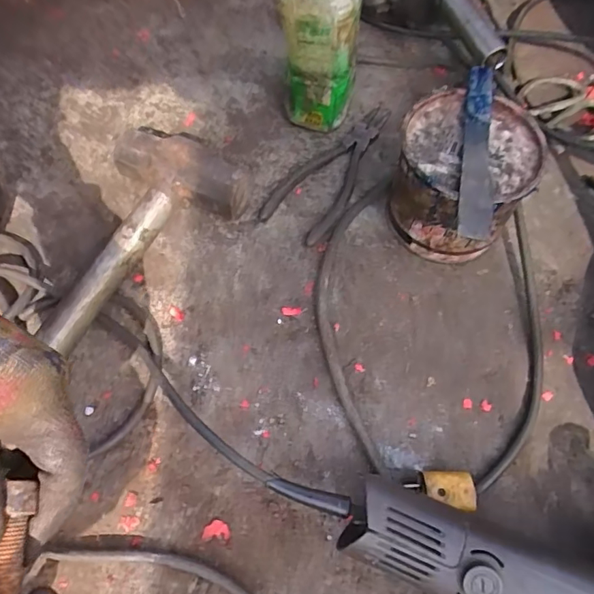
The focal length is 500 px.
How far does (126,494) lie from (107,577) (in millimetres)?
57

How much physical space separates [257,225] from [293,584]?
31.7cm

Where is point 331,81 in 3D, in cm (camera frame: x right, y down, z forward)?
(3.4, -21.0, 49.1)

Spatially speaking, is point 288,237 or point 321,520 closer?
point 321,520

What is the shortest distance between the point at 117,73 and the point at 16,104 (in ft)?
0.40

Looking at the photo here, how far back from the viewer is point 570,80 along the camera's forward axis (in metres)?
0.58

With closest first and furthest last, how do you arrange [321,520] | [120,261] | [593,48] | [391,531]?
[391,531]
[321,520]
[120,261]
[593,48]

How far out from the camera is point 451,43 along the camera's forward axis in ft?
2.01

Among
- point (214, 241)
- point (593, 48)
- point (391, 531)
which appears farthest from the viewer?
point (593, 48)

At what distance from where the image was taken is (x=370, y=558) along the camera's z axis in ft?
1.09

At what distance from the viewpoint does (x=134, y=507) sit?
1.279 ft

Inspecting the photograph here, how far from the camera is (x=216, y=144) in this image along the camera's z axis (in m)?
0.57

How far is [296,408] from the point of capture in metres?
0.43

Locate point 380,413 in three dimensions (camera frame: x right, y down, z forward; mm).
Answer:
(71, 99, 429)

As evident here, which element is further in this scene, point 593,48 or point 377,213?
point 593,48

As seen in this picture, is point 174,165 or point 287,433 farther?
point 174,165

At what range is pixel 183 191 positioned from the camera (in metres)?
0.49

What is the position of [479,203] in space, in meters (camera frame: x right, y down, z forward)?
(0.140, -0.072, 0.388)

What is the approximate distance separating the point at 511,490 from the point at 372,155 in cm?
35.1

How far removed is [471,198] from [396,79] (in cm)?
27.6

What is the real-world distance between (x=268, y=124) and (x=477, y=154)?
10.12 inches

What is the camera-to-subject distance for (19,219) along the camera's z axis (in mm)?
520

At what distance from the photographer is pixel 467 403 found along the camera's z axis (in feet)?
1.42
